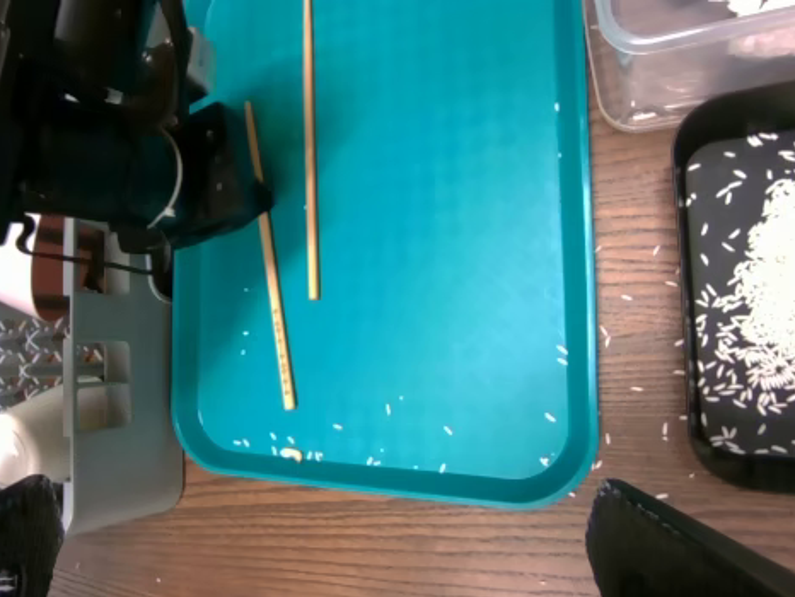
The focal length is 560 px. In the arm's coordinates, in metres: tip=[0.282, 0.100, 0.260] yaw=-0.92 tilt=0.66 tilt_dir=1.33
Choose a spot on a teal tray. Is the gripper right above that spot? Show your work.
Teal tray: at (430, 369)
Spot straight below the gripper: (515, 391)
Error right in the picture ≈ -0.052 m
Error up in the picture ≈ 0.012 m
Picture right, in the arm's axes = (cos(yaw), sin(yaw)) = (cos(-0.92), sin(-0.92)) = (0.606, -0.796)
Picture up, in the arm's axes = (-sin(yaw), cos(yaw)) = (0.796, 0.606)
Move = error right × picture right + error up × picture up = -0.052 × (0.606, -0.796) + 0.012 × (0.796, 0.606) = (-0.022, 0.049) m
Goal = tip + move = (0.282, 0.100) + (-0.022, 0.049) = (0.260, 0.149) m
Distance to move = √((-0.022)² + 0.049²) = 0.054 m
Lined up (within 0.02 m)? 0.054 ≥ 0.02, so no
